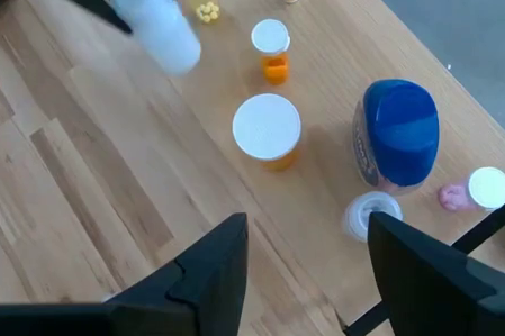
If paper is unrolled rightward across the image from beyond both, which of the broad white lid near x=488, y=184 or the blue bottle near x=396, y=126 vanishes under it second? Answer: the broad white lid
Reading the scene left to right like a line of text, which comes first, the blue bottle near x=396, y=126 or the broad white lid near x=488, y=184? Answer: the blue bottle
